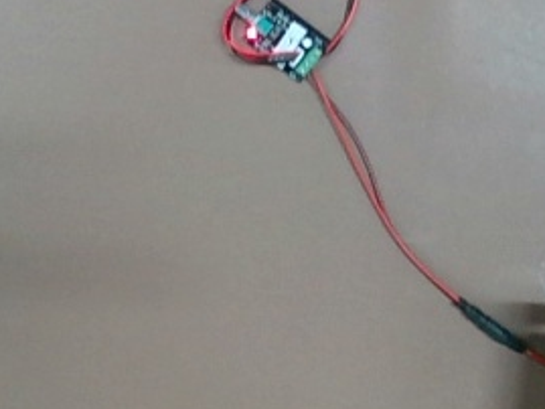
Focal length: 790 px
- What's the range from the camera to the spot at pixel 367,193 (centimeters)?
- approximately 55 centimeters
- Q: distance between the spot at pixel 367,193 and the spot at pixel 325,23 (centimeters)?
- approximately 12 centimeters
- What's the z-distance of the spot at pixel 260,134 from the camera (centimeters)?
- approximately 54 centimeters
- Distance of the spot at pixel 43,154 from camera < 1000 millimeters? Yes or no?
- yes
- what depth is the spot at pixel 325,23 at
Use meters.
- approximately 0.53 meters
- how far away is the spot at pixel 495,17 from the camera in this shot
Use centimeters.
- approximately 53 centimeters
